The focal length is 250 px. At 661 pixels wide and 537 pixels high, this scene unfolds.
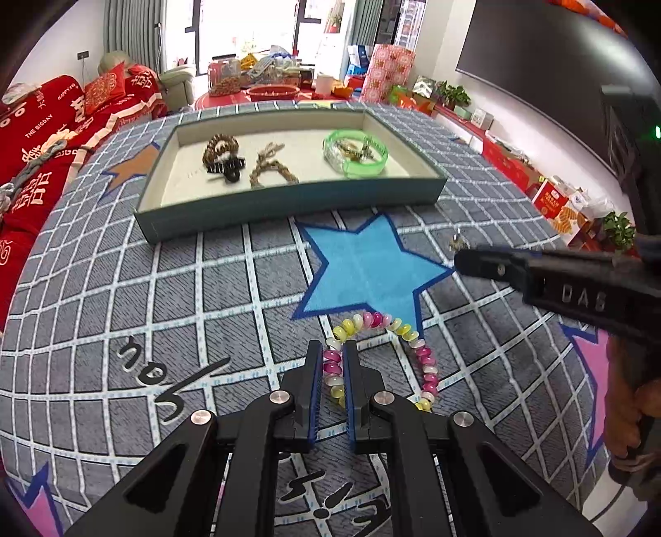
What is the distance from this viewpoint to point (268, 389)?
12.9 centimetres

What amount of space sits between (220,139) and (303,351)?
0.888 ft

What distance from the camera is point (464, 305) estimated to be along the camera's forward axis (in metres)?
0.182

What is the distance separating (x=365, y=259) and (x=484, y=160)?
39.5 cm

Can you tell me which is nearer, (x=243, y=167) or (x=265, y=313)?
(x=265, y=313)

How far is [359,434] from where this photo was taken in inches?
2.55

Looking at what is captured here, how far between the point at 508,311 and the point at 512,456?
179mm

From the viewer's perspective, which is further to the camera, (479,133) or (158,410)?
(479,133)

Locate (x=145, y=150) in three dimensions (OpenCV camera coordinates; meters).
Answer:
(-0.291, -0.204, 0.275)

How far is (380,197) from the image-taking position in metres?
0.223

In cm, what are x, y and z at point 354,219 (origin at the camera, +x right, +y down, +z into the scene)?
(1.9, -5.5, 21.9)

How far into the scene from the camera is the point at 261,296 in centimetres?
16.3

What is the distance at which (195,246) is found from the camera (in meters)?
0.180

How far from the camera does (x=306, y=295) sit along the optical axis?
168 mm

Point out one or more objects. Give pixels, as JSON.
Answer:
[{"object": "bead bracelet", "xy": [413, 339]}]

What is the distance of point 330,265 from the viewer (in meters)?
0.186

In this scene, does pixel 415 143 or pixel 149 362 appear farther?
pixel 415 143

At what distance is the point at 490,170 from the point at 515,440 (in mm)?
428
